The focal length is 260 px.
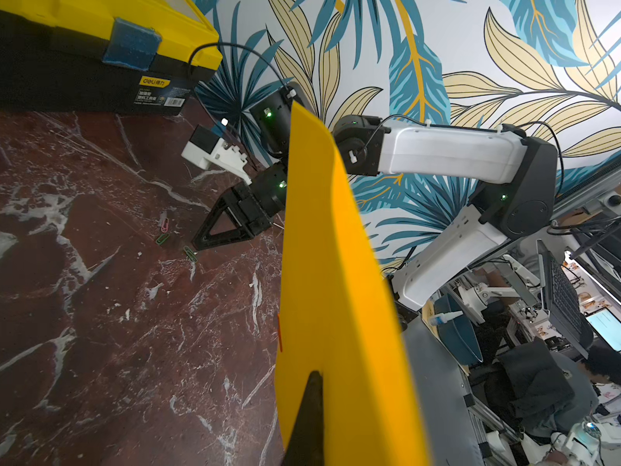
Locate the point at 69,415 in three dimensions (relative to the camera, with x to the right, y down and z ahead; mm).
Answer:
(-204, 145, 231)

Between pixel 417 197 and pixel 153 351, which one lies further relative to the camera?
pixel 417 197

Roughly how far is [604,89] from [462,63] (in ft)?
1.019

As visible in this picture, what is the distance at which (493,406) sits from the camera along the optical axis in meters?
2.138

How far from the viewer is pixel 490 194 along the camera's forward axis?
37.5 cm

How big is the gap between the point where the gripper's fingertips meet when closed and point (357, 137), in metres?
0.285

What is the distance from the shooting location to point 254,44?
0.620 metres

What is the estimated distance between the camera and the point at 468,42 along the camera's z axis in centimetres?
54.1

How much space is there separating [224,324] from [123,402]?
0.445ft

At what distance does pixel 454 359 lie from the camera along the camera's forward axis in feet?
2.866

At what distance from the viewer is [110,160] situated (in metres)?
0.399

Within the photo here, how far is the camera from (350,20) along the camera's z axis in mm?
563

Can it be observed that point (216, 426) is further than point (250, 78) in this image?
No

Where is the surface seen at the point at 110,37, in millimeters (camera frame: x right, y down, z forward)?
(-243, -224, 329)

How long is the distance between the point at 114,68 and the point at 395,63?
0.532 m

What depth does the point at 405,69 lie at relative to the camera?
0.586 meters

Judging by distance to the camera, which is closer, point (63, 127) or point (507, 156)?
point (507, 156)

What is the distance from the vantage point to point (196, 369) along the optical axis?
1.044 feet

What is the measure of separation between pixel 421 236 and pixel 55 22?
82.2cm

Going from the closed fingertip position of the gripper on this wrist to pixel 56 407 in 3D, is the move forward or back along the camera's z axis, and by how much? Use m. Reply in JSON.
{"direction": "forward", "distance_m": 0.134}

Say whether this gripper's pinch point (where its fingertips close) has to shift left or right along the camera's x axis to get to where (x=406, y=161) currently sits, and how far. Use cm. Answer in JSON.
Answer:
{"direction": "right", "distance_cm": 12.3}

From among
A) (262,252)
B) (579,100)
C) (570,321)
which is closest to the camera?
(262,252)

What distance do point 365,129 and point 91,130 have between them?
1.328 feet

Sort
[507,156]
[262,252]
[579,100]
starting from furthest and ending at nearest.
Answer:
[579,100]
[262,252]
[507,156]

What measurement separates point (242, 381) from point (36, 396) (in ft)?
0.631

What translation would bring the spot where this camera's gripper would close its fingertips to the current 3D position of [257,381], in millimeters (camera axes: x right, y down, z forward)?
(-76, 140, 267)

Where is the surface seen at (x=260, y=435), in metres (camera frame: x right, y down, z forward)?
(-0.061, 0.234, 0.326)
